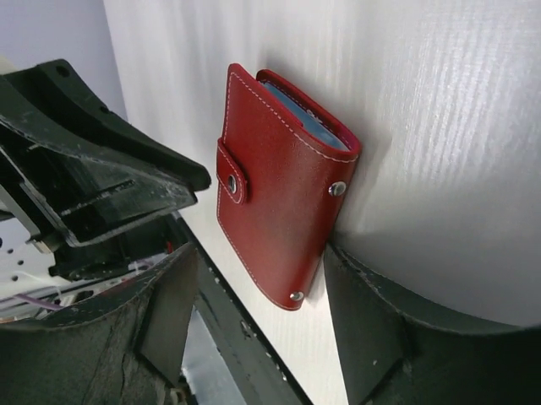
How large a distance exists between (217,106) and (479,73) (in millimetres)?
178

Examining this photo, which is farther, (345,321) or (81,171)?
(81,171)

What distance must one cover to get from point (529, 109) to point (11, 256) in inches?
19.83

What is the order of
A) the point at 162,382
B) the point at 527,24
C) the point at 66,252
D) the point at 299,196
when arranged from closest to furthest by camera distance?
the point at 527,24 < the point at 162,382 < the point at 299,196 < the point at 66,252

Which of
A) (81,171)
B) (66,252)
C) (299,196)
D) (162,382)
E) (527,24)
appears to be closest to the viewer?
(527,24)

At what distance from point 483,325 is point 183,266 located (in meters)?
0.091

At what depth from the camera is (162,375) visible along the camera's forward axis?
94 mm

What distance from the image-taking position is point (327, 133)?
0.123 m

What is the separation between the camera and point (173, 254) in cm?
12.2

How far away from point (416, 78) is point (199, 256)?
0.337 metres

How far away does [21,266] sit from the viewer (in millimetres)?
398

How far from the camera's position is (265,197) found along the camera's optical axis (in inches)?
6.06

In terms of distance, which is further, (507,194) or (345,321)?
(345,321)

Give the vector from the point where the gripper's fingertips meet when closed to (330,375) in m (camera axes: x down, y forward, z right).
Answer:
(0.076, 0.035, 0.037)

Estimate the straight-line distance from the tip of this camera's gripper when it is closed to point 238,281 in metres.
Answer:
0.147

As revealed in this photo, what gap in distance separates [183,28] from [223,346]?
1.067ft

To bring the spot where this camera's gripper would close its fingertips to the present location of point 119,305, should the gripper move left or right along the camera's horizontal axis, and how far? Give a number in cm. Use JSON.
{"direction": "left", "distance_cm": 3.3}

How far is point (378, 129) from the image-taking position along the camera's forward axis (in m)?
0.111

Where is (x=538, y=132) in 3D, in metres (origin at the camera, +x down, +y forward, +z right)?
(-0.016, 0.072, 0.059)

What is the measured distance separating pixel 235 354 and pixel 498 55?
1.122 feet

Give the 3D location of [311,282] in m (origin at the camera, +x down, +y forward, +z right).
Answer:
(0.038, 0.165, 0.020)

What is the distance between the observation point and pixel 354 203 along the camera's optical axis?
5.13 inches

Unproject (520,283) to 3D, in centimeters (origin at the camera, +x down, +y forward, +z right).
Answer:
(2.0, 8.3, 6.3)

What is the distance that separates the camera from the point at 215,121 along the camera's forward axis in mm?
238

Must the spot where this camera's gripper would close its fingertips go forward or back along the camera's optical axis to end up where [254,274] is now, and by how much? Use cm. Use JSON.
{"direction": "forward", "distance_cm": 3.9}

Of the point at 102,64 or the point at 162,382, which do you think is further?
the point at 102,64

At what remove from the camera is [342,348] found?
114mm
